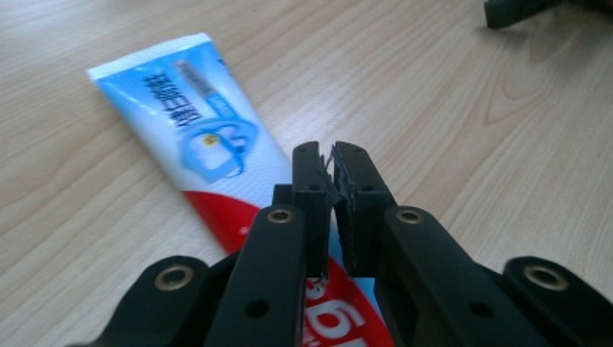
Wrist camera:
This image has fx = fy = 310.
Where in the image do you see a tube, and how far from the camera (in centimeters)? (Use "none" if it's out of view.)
(197, 130), 12.1 centimetres
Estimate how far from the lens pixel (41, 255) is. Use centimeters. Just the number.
11.9
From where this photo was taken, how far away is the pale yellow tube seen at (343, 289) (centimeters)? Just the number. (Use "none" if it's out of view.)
none
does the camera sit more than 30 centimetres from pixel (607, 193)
no
